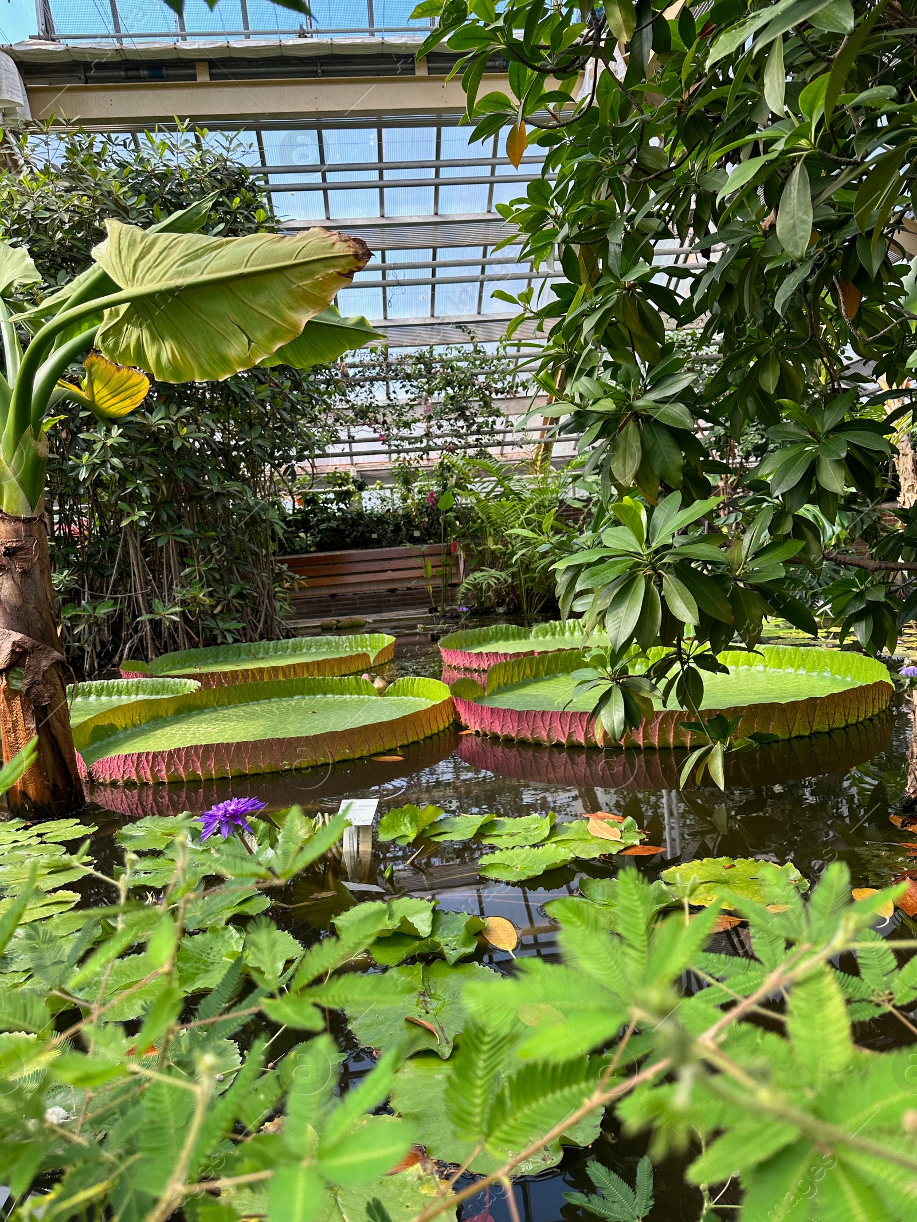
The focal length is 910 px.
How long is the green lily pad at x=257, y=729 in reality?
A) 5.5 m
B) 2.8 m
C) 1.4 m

C

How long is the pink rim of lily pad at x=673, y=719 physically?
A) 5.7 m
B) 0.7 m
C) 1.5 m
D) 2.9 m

C

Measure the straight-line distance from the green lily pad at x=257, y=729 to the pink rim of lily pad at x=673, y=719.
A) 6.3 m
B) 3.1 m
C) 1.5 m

C

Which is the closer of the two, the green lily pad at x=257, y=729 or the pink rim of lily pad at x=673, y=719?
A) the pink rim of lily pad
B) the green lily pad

A

